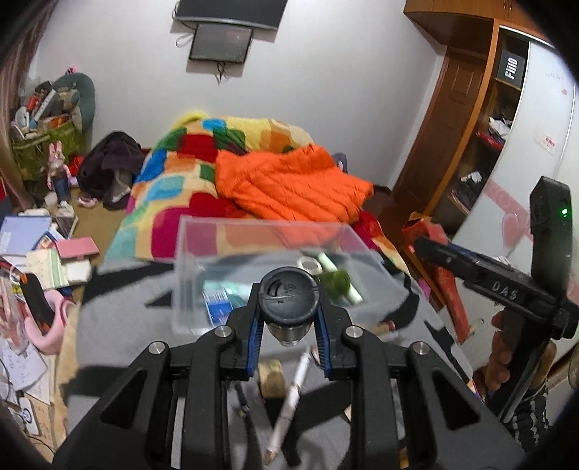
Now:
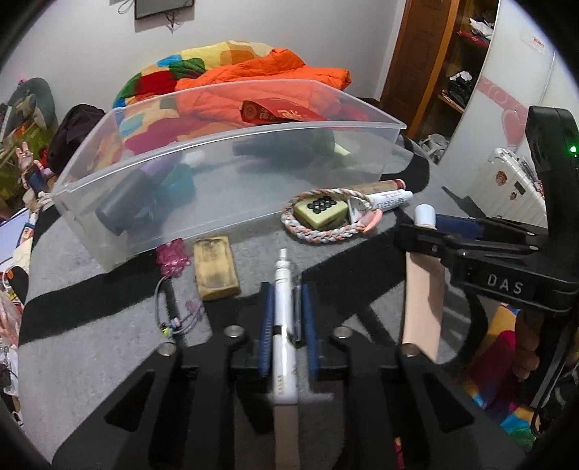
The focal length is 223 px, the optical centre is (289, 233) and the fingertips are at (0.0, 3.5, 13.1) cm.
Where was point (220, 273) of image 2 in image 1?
[277, 386]
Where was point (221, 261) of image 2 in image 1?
[277, 379]
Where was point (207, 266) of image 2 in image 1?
[268, 380]
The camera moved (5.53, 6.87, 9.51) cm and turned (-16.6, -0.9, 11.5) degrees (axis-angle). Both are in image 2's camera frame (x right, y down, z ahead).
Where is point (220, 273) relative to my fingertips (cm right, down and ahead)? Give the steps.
Match in image 1: (277, 386)
Lens distortion: too large to triangulate
Depth by eye: about 12.2 cm
Right of the camera: about -4.0 cm
Down from the camera: about 2.3 cm
From the fingertips = (right, down, depth) - fingertips = (-4.0, 2.3, 12.2) - (0.0, 3.5, 13.1) = (-4.0, -1.2, -0.9) cm
Between the fingers? maybe
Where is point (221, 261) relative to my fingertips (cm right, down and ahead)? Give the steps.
Match in image 1: (277, 379)
Lens distortion: too large to triangulate
Depth by eye: about 12.8 cm
Right of the camera: about -4.1 cm
Down from the camera: about 1.7 cm
From the fingertips = (right, down, depth) - fingertips = (-4.1, 1.7, 12.8) - (0.0, 3.5, 13.1) = (-4.1, -1.8, -0.3) cm
Between the fingers? maybe
